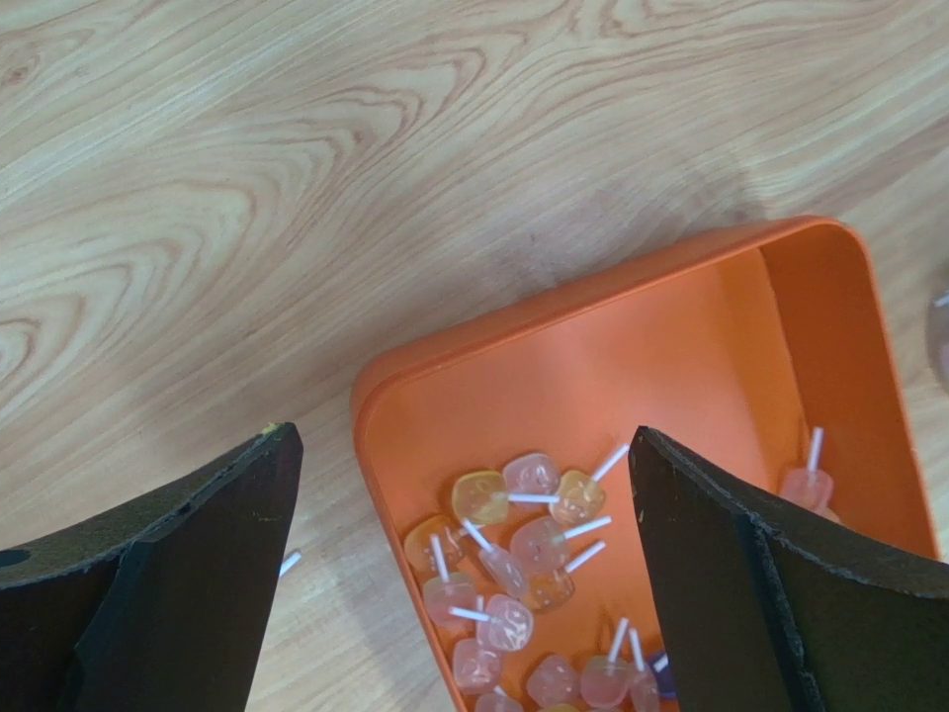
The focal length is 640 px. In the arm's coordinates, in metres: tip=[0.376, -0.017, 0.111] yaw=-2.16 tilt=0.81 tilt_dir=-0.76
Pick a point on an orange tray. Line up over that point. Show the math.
Orange tray: pixel (717, 344)
Where the gripper would land: (421, 391)
Offset right in the picture ≈ 0.127 m
Offset up in the picture ≈ 0.017 m
Picture right, in the arm's axes = (cos(yaw), sin(yaw)) = (cos(-2.16), sin(-2.16)) = (-0.556, -0.831)
Picture up, in the arm's axes = (-sin(yaw), cos(yaw)) = (0.831, -0.556)
Move = offset right × picture right + offset up × picture up = 0.127 × (-0.556, -0.831) + 0.017 × (0.831, -0.556) = (-0.056, -0.115) m
New position = tip + move = (0.376, -0.017) + (-0.056, -0.115) = (0.320, -0.132) m
Distance to move = √((-0.056)² + (-0.115)²) = 0.128 m
Lined up before the move (within 0.02 m)? 0.128 ≥ 0.02, so no
